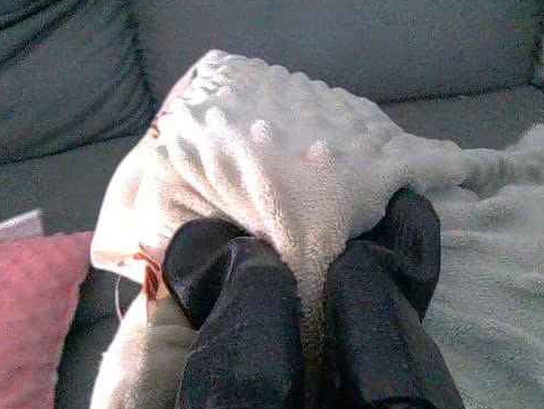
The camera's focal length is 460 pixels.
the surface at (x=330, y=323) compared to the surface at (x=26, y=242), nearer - The surface at (x=330, y=323).
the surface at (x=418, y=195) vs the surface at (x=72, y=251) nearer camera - The surface at (x=418, y=195).
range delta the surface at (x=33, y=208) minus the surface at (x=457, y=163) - 15.5 inches.
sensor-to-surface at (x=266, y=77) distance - 6.9 inches.
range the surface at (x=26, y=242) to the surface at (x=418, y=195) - 16.4 inches.
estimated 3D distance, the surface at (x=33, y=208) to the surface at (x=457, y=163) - 20.3 inches.
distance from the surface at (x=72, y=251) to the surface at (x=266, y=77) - 13.0 inches.
